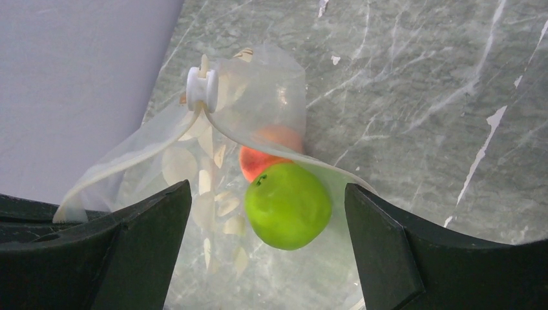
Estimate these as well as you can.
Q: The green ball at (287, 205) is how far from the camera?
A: Around 235 millimetres.
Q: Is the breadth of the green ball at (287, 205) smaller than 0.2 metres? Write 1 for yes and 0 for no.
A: 1
